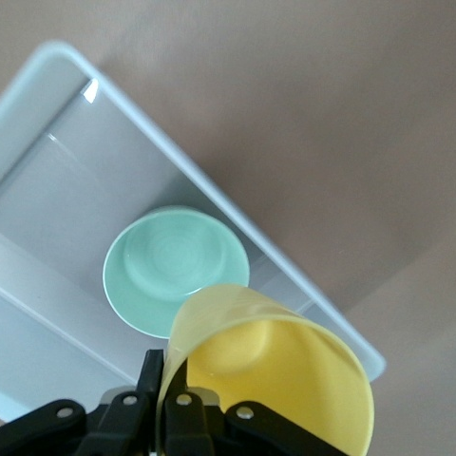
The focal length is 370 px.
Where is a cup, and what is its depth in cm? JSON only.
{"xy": [174, 252], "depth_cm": 34.6}
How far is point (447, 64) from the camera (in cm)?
29.2
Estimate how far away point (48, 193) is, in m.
0.318
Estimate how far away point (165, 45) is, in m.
0.277
